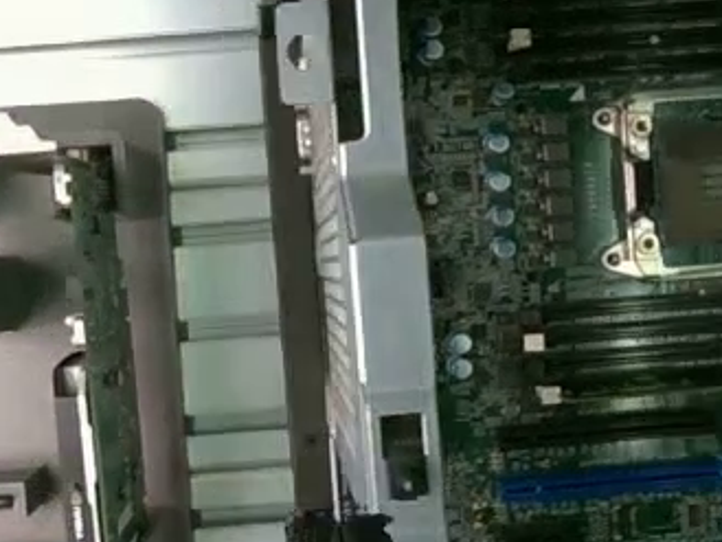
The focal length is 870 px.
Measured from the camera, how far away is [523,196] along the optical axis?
34.9 centimetres

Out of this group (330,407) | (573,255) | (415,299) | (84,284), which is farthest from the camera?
(573,255)

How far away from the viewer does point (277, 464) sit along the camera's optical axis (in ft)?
1.18

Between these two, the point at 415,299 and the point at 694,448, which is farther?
the point at 694,448

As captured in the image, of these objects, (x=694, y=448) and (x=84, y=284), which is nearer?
(x=84, y=284)

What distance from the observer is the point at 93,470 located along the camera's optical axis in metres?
0.27

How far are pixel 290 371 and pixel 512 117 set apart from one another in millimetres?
134

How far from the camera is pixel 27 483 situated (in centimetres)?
32.4

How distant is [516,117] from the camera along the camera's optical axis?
0.35 meters

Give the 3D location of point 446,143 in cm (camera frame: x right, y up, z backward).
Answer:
(3.3, 5.0, -34.7)

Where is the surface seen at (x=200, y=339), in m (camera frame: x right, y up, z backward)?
(-0.067, -0.029, -0.358)

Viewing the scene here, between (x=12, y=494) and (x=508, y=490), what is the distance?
0.19 m

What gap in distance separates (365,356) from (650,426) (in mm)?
201

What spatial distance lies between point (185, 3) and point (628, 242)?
205 mm

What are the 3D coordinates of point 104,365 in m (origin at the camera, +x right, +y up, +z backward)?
(-0.087, -0.032, -0.288)

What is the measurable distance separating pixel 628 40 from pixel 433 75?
79 millimetres

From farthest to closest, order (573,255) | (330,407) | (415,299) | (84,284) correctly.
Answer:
1. (573,255)
2. (330,407)
3. (84,284)
4. (415,299)

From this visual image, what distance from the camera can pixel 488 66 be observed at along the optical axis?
0.35 meters

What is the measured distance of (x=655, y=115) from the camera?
354mm

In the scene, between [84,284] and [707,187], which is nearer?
[84,284]

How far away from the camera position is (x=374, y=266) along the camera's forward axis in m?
0.19

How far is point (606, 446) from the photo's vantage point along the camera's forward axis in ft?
1.16
